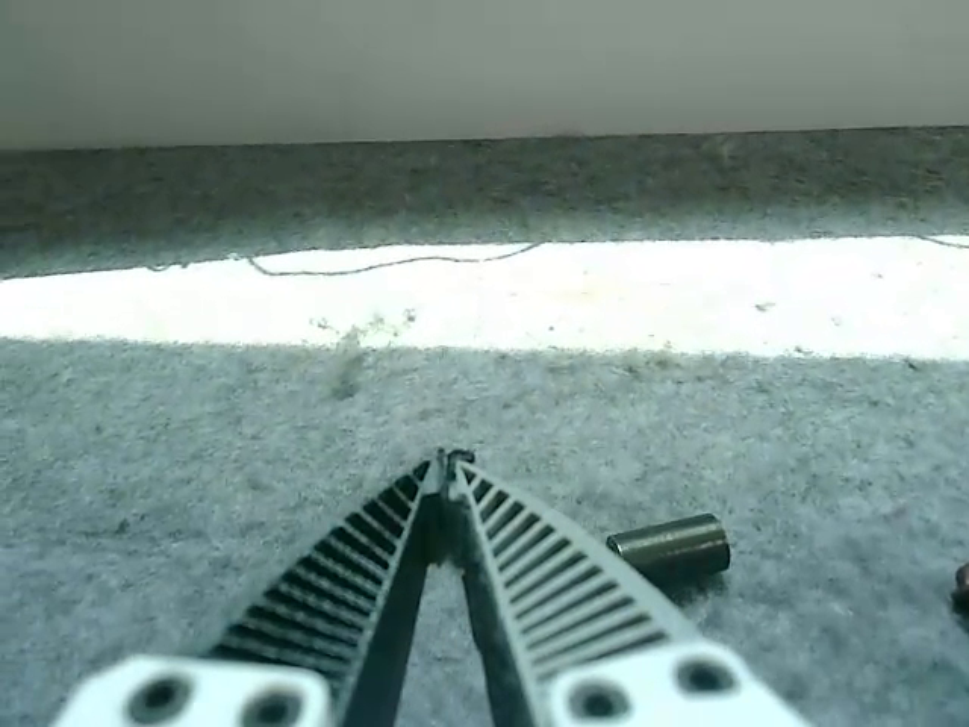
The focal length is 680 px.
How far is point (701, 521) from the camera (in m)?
0.216
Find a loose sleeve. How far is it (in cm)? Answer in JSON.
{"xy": [669, 544], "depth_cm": 21.0}
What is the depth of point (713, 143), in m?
0.429
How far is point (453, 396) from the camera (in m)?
0.279
